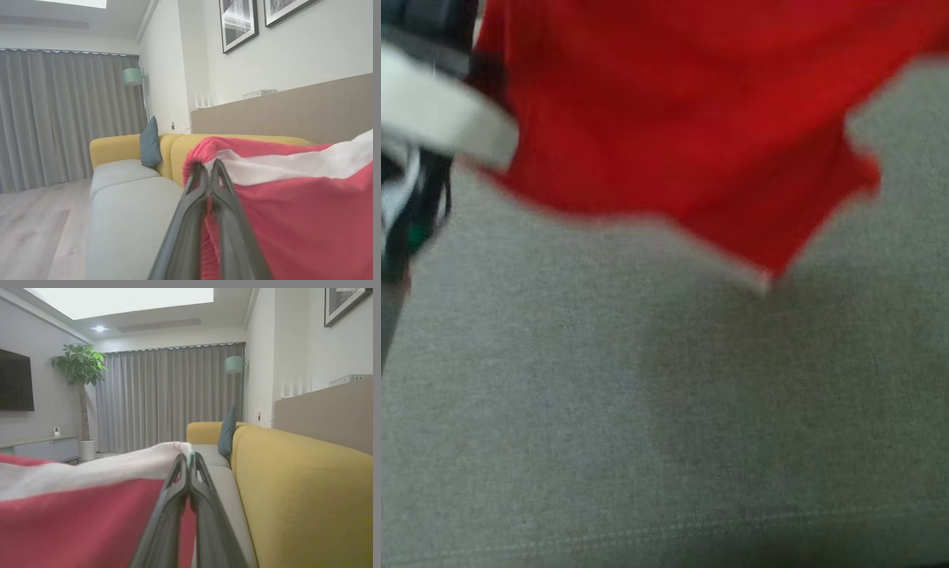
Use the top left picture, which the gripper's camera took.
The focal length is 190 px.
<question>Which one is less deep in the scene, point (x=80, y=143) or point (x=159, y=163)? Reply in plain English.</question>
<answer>Point (x=159, y=163).</answer>
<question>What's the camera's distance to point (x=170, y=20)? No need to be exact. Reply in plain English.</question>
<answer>Maybe 2.1 metres.</answer>
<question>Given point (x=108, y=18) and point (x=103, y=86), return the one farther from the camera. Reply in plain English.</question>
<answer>Point (x=103, y=86) lies farther out.</answer>
